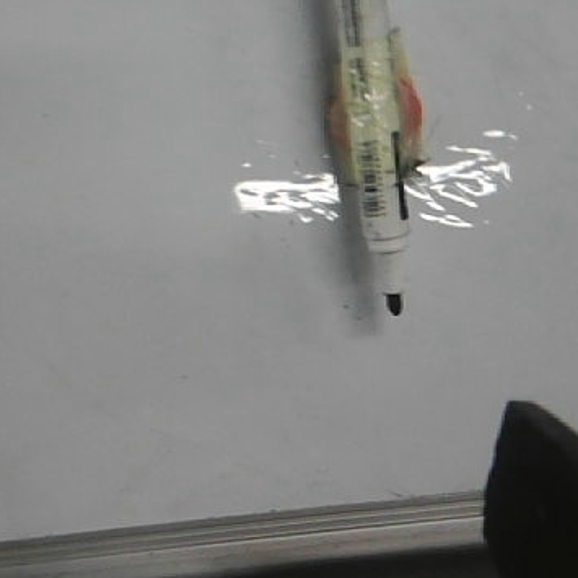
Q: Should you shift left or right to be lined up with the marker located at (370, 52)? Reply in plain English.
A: Aligning the TCP with the marker located at (370, 52) requires a shift to the right.
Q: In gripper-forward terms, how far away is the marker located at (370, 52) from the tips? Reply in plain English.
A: Ignoring sideways offset, the marker located at (370, 52) is ahead of the fingertips along the gripper's axis by 14.6 cm.
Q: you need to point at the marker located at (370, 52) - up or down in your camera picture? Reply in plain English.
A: In the camera picture, the jaws need to travel toward the marker located at (370, 52) by going up.
